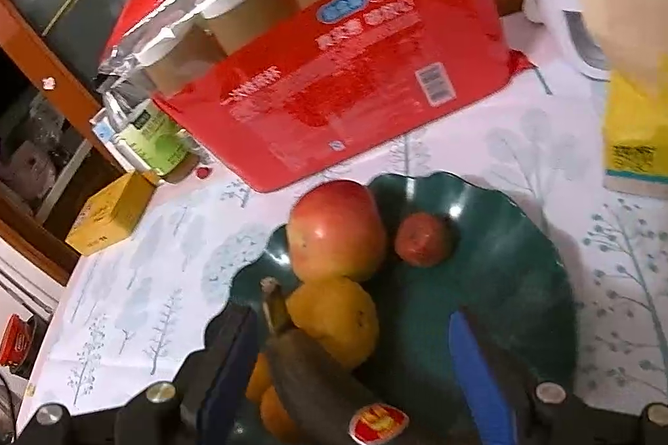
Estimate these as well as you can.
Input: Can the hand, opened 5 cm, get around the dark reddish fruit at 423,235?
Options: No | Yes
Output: Yes
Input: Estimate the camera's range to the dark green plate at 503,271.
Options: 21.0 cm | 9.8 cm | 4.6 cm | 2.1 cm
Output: 21.0 cm
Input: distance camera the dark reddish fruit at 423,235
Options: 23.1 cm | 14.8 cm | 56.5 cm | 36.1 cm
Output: 23.1 cm
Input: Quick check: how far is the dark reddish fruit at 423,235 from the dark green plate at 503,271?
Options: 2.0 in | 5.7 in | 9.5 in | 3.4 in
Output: 2.0 in
